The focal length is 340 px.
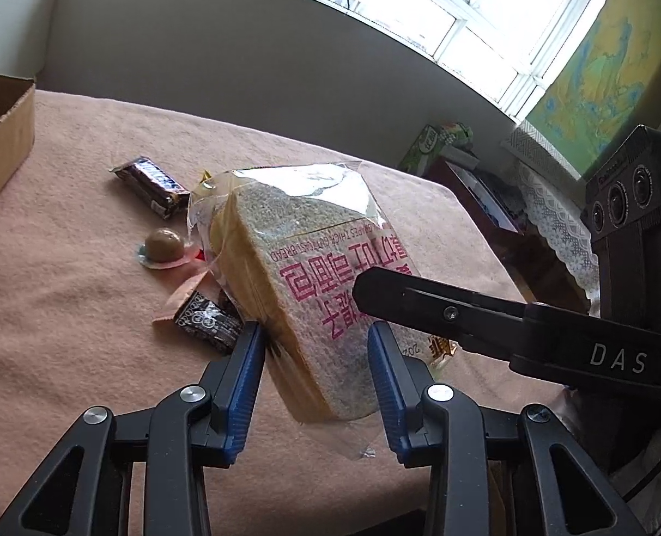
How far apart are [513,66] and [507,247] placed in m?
1.582

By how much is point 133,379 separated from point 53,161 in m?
0.204

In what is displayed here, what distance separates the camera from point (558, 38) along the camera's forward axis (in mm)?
1410

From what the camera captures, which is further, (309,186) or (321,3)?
(321,3)

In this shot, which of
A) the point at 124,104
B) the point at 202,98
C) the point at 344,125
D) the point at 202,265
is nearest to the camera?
the point at 202,265

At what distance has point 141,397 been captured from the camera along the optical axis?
0.467 feet

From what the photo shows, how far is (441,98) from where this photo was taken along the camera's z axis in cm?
89.2

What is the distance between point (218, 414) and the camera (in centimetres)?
6.8

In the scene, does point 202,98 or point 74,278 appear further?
point 202,98

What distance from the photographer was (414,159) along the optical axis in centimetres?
99.8

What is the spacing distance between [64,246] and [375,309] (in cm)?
19.8

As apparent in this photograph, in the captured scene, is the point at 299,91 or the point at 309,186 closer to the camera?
the point at 309,186

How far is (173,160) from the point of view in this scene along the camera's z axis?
0.909 feet

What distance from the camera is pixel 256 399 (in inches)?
6.88

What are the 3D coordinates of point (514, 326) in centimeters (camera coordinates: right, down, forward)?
(4.6, 1.5, 7.4)

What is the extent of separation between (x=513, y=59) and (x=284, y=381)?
228.6 cm

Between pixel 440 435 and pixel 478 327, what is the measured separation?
0.033m

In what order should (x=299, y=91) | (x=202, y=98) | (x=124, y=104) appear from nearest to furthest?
1. (x=124, y=104)
2. (x=202, y=98)
3. (x=299, y=91)

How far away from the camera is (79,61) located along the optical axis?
0.493m

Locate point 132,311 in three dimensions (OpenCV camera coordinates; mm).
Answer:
(-115, 27, 170)

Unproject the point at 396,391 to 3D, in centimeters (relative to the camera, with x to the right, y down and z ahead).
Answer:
(1.6, 3.0, 7.7)

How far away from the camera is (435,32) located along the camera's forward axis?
1.394 metres

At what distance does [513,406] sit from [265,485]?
0.810ft
